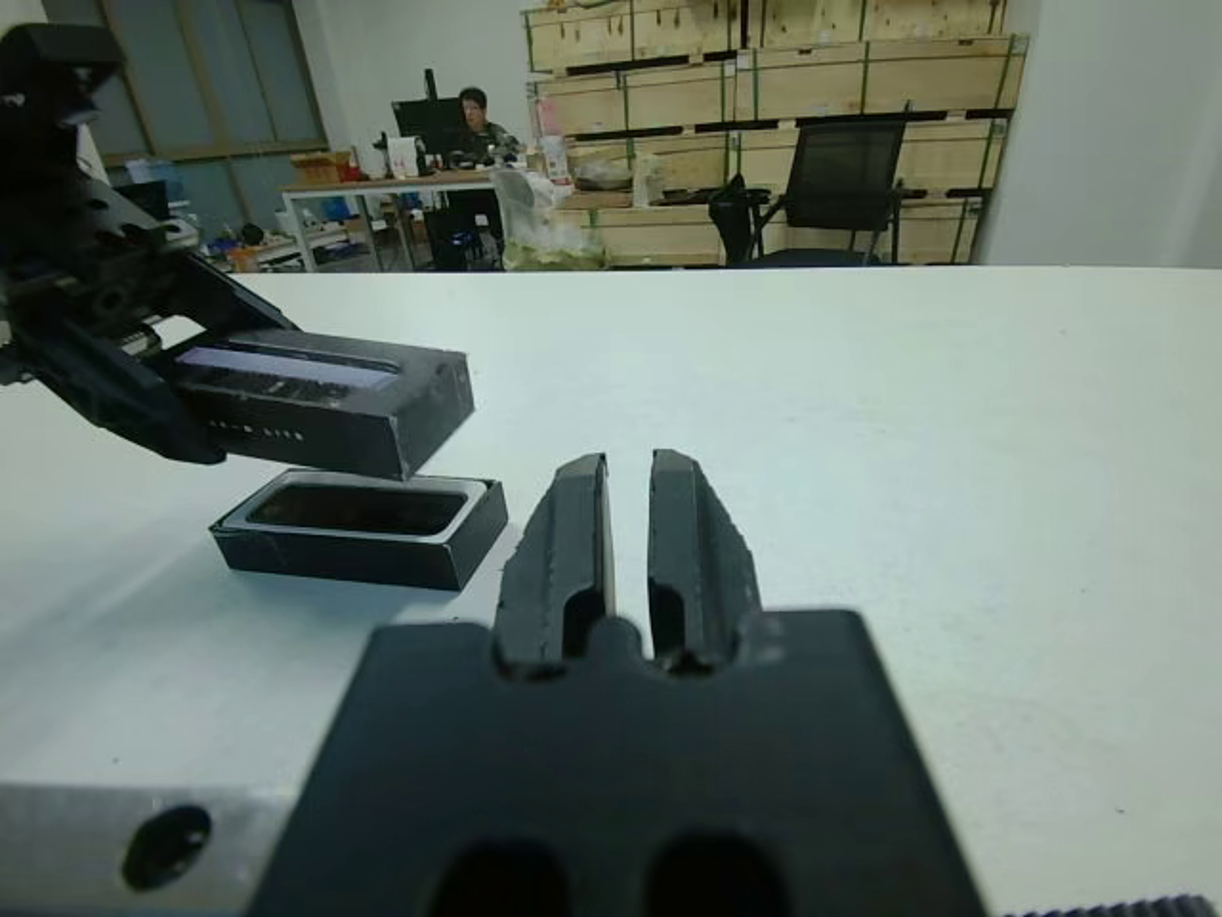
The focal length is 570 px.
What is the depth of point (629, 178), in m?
2.81
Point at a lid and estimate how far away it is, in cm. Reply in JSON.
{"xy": [316, 402], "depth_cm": 19.5}
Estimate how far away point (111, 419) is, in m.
0.20
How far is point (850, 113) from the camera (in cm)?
242.9
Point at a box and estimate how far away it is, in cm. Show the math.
Pixel: (354, 533)
Opposite edges: (217, 521), (495, 537)
Size in pixels = sqrt((495 - 217)^2 + (537 - 521)^2) = 278 px
Physical size: about 11.2 cm
Distance = focal length * physical size / size in pixels = 570 * 11.2 / 278 = 23.0 cm
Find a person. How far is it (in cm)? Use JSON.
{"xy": [470, 115], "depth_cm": 354.8}
